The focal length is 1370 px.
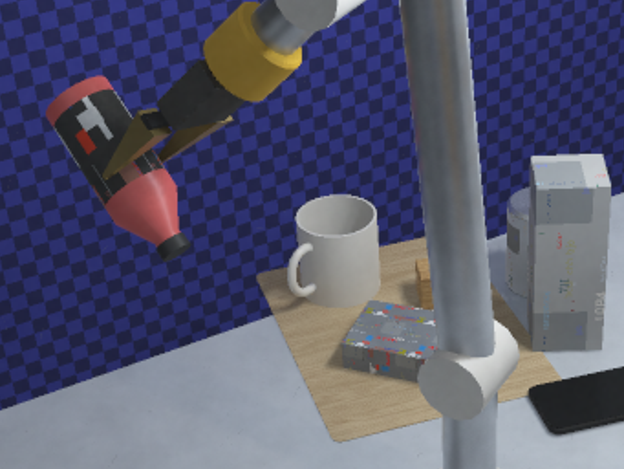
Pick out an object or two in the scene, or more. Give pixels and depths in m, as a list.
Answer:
- mug [335, 259]: 1.512 m
- box [568, 251]: 1.383 m
- bottle [136, 184]: 1.246 m
- phone [610, 396]: 1.369 m

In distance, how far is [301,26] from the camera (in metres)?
1.123

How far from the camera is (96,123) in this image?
1.257m

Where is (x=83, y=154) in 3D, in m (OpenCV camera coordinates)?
(-0.210, -0.073, 1.261)

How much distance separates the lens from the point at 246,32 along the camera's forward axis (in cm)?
114.0

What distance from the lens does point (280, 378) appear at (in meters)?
1.448

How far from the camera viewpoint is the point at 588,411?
1.352m

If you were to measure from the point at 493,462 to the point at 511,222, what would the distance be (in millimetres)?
374

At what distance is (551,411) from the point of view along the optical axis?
1356 mm

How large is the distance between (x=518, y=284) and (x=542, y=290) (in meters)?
0.122

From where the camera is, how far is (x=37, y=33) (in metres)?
1.640

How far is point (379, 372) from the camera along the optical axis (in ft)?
4.709

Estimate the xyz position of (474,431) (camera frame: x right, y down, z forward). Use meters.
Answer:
(0.140, 0.169, 1.168)

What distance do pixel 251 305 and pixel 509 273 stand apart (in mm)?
539
